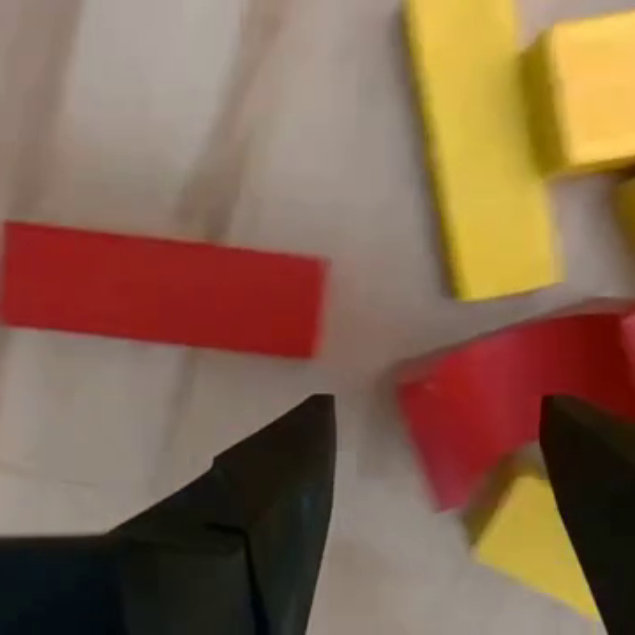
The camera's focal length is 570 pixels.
If the image were rotated by two quarter turns, would the red arch-shaped block at pixel x=501, y=388 sit on the right or left? -> left
If the flat red block at pixel x=156, y=290 slid straight toward the gripper, which way would it move across this image, left or right? -> right
Working up from the photo's lower edge, would the red arch-shaped block at pixel x=501, y=388 be met sooner than the flat red block at pixel x=156, y=290? -> yes
On a slide of this picture viewed from its printed side, which way from the red arch-shaped block at pixel x=501, y=388 is the flat red block at pixel x=156, y=290, right or left? -> left
